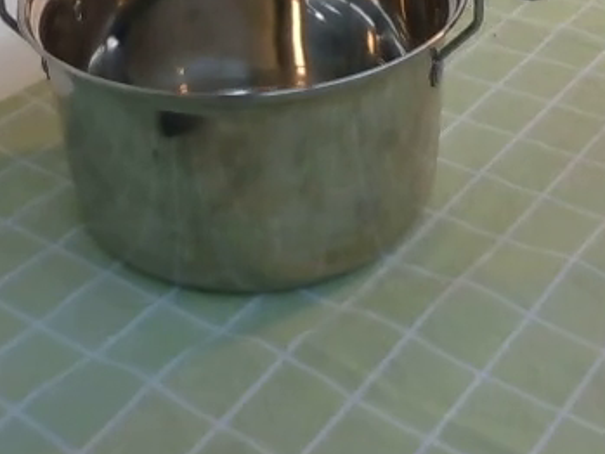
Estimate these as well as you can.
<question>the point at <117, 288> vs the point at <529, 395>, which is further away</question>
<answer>The point at <117, 288>.</answer>
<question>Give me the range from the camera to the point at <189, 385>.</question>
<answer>Around 19.3 in.</answer>
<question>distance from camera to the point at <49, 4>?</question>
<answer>Around 21.8 in.</answer>
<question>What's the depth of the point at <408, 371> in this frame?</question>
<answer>Around 19.2 in.</answer>
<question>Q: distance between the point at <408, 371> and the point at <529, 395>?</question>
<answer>Around 2.2 in.</answer>
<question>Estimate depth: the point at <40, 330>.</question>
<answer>Around 20.8 in.</answer>
